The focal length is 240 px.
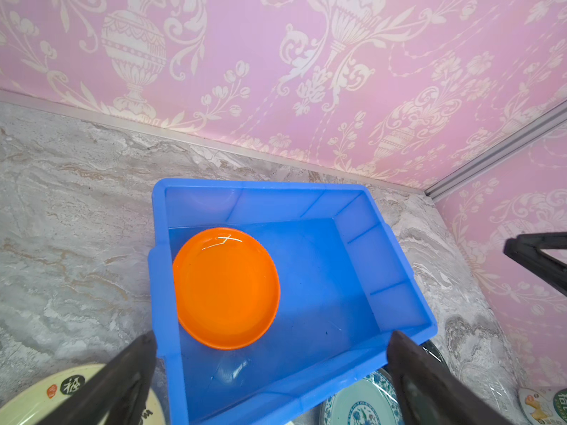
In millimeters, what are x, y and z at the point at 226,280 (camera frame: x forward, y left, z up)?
(326, 79, -87)

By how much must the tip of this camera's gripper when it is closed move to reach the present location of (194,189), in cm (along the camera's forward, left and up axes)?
(18.6, 10.2, 7.5)

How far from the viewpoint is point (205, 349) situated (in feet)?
0.931

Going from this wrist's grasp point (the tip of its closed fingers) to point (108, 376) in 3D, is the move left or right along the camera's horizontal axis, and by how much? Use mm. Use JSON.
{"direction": "left", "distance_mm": 46}

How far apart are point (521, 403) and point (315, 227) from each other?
0.529m

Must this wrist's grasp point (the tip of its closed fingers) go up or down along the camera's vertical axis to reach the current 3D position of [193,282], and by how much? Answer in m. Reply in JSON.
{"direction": "down", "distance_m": 0.033}

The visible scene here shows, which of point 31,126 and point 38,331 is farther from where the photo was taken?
point 31,126

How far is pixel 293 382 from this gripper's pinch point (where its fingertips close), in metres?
0.227

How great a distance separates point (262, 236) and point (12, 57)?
0.421m

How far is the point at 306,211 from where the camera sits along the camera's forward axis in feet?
1.443

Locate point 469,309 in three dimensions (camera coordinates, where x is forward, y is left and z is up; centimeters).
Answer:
(59.4, -44.1, -21.5)

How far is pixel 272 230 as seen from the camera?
419 millimetres

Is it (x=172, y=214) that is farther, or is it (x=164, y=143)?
(x=164, y=143)

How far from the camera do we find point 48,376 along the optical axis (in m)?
0.216

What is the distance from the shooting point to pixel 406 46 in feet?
1.323

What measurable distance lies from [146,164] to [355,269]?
405 mm

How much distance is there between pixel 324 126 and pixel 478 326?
55.6 centimetres

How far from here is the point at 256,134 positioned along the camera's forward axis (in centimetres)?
49.4

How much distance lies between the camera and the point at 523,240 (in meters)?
0.221

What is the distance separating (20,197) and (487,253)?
3.280 feet

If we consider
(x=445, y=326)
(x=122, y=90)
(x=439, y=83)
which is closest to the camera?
(x=122, y=90)

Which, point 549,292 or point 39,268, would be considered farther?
point 549,292

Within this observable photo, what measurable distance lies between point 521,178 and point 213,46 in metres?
0.809

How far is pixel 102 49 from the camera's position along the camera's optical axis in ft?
1.043

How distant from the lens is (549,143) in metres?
0.622

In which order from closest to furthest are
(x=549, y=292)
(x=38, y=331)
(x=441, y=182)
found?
(x=38, y=331), (x=549, y=292), (x=441, y=182)

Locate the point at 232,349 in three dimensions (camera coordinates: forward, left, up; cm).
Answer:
(27.3, 5.9, -14.6)
